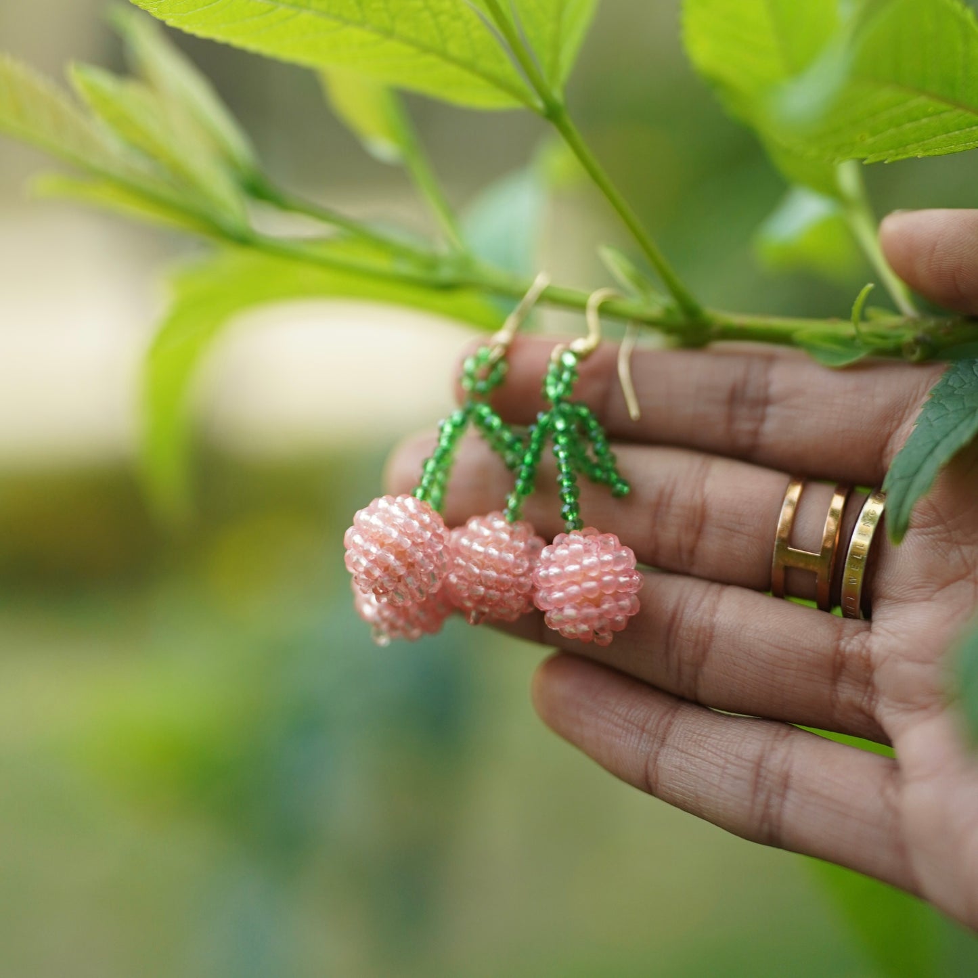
The beaded earring at <419, 535>: how wide? Use inches. Round it. Number only.
1

What's the 3D distance the pink glass bead at <587, 586> to the green branch at <650, 315>? Use inches. Round it. Number only.
2

Any idea how far the beaded earring at <419, 535> is from the stacked gold ring at <828, 549>? Use inches. Round it. Number only.
2

Give the true size of the beaded earring at <419, 535> along its longest axis. Use inches. Round it. Number only.
2

